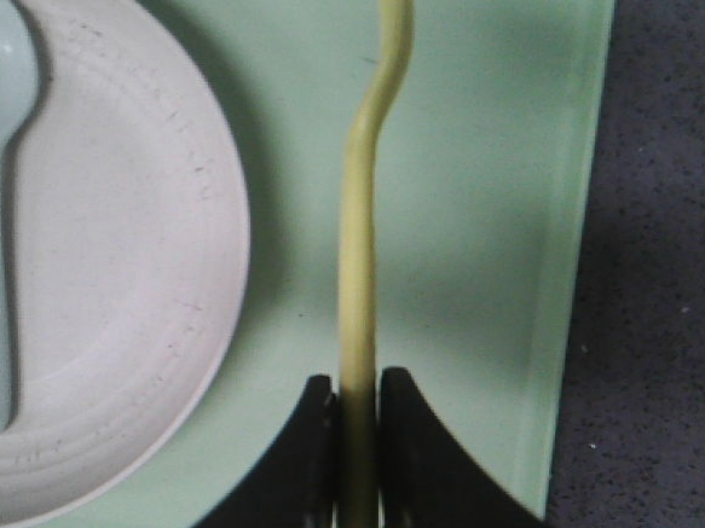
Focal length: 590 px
The z-distance from the camera to point (x=33, y=15) is 211 millimeters.
The depth of point (x=425, y=42) is 222 millimeters.
The 3D distance between point (x=98, y=262) and point (x=33, y=15) comes to 90 millimeters.
The camera sees point (x=98, y=262) at a depth of 219 millimeters.
